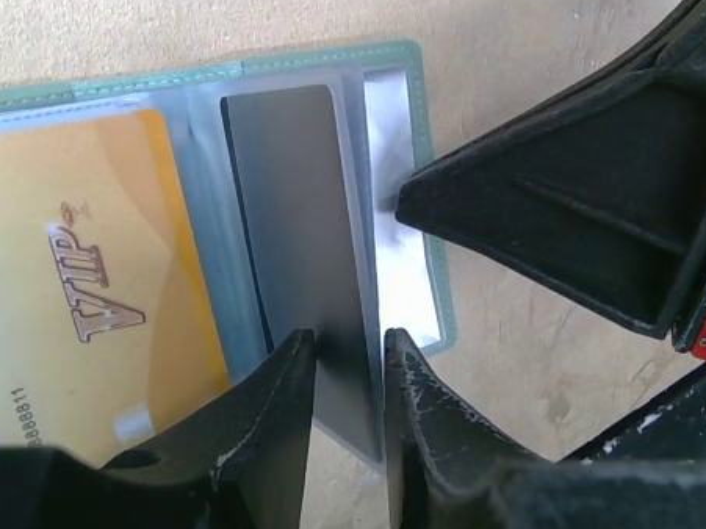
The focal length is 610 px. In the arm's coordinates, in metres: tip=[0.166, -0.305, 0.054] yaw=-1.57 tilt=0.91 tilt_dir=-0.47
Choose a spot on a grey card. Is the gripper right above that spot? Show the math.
Grey card: pixel (284, 204)
Spot straight below the gripper: (348, 342)
Offset right in the image ~ -0.013 m
Offset up in the image ~ 0.033 m
Image right, in the arm's axes = (cos(yaw), sin(yaw)) = (cos(-1.57), sin(-1.57)) = (0.001, -1.000)
Image up, in the arm's axes = (-sin(yaw), cos(yaw)) = (1.000, 0.001)
Move = offset right * image right + offset up * image up = -0.013 * (0.001, -1.000) + 0.033 * (1.000, 0.001) = (0.033, 0.013) m
Goal = tip + move = (0.166, -0.305) + (0.033, 0.013) = (0.199, -0.292) m
Length of the move = sqrt(0.033**2 + 0.013**2) = 0.035 m
Lined up (within 0.02 m)? 0.035 >= 0.02, so no
